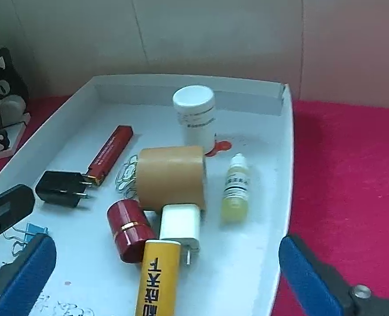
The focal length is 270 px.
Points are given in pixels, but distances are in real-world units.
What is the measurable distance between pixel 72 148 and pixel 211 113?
6.70 inches

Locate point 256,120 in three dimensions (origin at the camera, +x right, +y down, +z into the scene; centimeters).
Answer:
(6.9, -4.1, 29.0)

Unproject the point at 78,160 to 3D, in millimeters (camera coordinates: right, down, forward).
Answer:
(-127, 3, 273)

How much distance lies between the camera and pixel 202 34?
29.0cm

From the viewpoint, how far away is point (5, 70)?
0.30 metres

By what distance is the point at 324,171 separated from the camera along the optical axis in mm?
230

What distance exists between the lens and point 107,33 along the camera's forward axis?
1.007 feet

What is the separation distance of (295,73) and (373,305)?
0.946ft

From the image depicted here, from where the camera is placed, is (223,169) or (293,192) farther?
(223,169)

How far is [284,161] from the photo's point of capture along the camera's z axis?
0.685 ft

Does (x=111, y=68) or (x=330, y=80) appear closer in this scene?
(x=330, y=80)

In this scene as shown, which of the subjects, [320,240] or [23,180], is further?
[23,180]

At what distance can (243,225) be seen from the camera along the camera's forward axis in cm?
20.0

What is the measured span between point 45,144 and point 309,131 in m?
0.29

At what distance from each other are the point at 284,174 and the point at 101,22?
28.2 cm

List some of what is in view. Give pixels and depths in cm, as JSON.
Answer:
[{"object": "white charger", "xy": [180, 224], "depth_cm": 17.6}, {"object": "yellow lighter", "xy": [156, 298], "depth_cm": 14.3}, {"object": "red cylinder", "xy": [128, 226], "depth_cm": 17.7}, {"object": "tray", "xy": [286, 168], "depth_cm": 19.5}, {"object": "small dropper bottle", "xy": [236, 189], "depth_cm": 20.1}]

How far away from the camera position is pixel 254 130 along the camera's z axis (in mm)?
279

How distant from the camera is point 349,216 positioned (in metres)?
0.19
